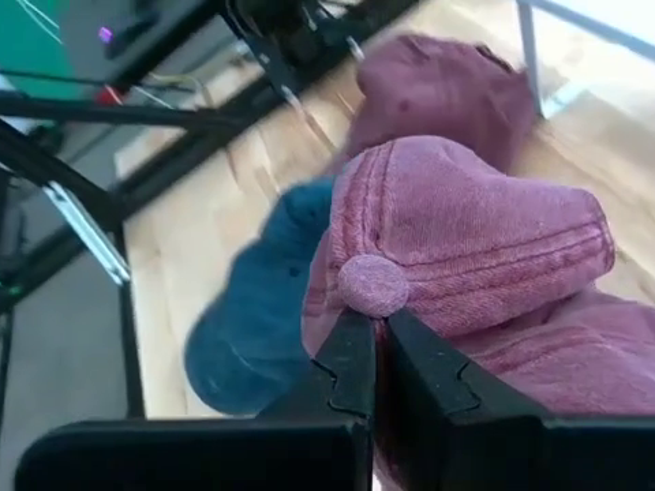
At what distance from the camera does the lifted maroon cap seen at (468,253) appear? Answer in a sentence. That's 11.3 centimeters.
I want the one farther from the camera, the surface at (581,22) or the surface at (558,353). Tell me briefly. The surface at (581,22), by depth.
Is the surface at (445,198) more remote from the camera than the surface at (536,430)? (yes/no) yes
depth from camera for the surface at (100,202)
Tell me briefly. Maybe 63.3 centimeters.
I'd like the distance from the camera to the surface at (152,194). Tell me briefly. About 65.3 centimeters from the camera.
